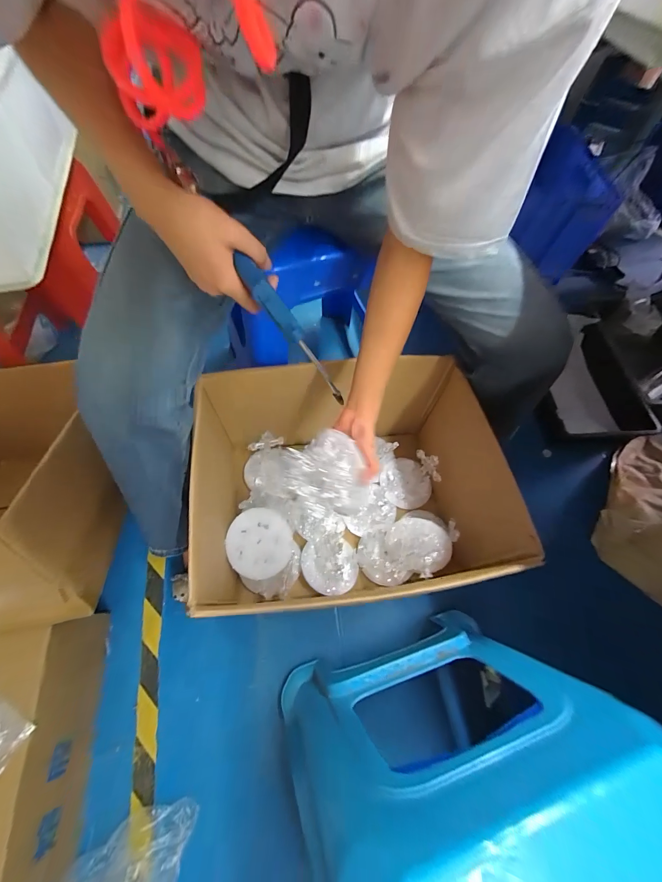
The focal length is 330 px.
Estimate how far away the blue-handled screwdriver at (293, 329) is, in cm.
33.7
